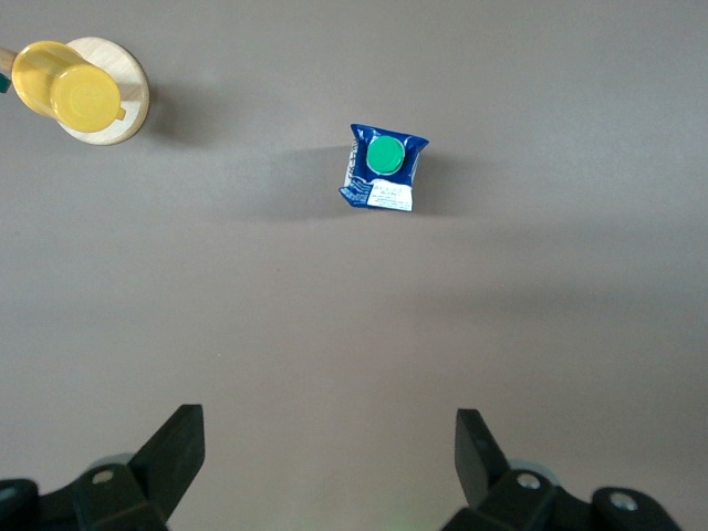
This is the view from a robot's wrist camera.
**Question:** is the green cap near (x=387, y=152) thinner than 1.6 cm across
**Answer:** No.

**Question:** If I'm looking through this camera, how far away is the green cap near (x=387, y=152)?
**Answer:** 36.7 cm.

